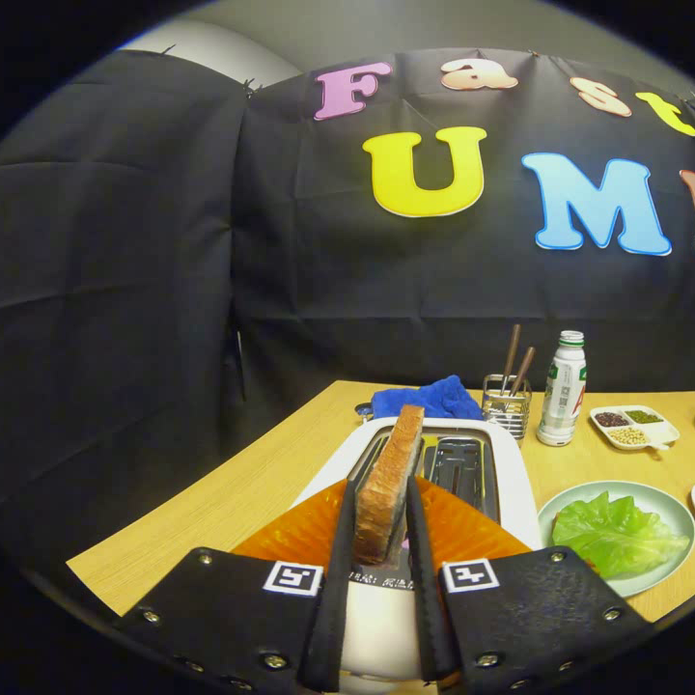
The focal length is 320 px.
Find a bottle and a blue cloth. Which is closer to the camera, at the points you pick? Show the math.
Bottle: at (569, 373), depth ≈ 41.2 cm
Blue cloth: at (445, 399), depth ≈ 49.5 cm
Depths: 41.2 < 49.5
Closer: bottle
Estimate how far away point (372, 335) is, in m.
0.788
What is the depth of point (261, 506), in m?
0.332
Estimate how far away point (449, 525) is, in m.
0.095
